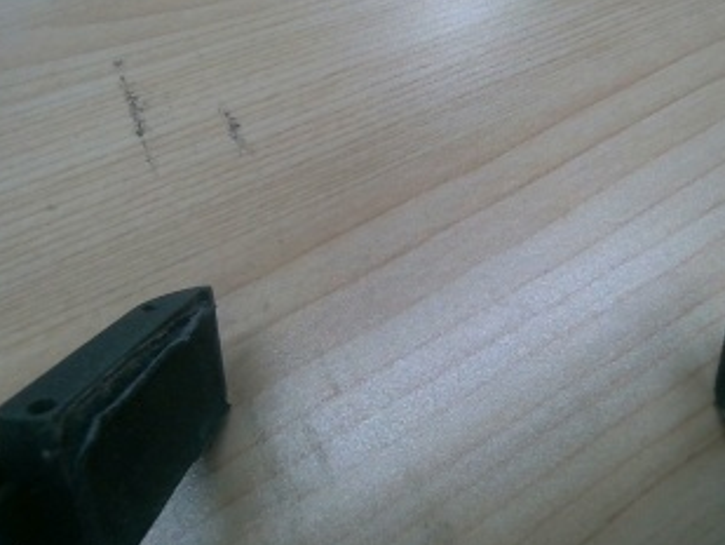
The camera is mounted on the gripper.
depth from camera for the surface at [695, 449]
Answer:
8.7 centimetres
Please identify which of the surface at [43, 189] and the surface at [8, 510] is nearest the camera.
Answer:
The surface at [8, 510]
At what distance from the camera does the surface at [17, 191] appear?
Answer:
12.9 centimetres
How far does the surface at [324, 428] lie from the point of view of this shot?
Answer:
9.6 centimetres
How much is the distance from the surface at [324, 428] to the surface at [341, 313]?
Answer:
2.3 centimetres
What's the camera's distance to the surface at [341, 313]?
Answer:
10.6 centimetres
